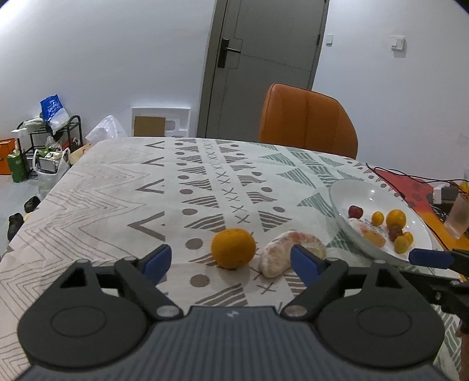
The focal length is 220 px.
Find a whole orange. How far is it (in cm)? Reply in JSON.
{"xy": [233, 246], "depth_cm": 19.6}
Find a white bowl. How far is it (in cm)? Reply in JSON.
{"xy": [346, 192], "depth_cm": 33.4}
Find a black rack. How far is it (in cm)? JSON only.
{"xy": [74, 122], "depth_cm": 132.9}
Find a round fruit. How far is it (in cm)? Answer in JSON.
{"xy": [396, 217], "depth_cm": 28.1}
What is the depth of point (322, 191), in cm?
36.8
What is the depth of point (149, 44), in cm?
120.9
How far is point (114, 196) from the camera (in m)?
0.268
